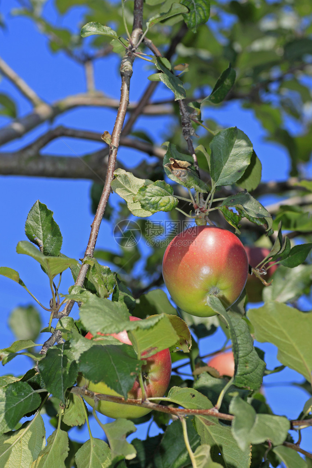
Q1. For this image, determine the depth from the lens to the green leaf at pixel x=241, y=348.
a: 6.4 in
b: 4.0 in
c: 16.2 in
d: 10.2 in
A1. c

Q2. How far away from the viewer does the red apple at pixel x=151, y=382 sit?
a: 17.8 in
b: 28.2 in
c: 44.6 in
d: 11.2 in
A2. a

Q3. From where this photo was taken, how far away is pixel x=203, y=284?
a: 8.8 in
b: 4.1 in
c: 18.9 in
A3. c

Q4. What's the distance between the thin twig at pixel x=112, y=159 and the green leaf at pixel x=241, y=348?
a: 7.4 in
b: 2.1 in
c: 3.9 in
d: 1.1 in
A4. a

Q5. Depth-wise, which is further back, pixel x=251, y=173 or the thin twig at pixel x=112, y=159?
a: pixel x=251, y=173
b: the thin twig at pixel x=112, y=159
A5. a

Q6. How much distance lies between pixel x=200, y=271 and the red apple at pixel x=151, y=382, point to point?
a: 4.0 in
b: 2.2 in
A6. a

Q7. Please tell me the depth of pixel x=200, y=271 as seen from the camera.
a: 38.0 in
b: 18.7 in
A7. b

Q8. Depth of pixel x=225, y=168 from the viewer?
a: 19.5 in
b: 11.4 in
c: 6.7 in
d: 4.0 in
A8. a

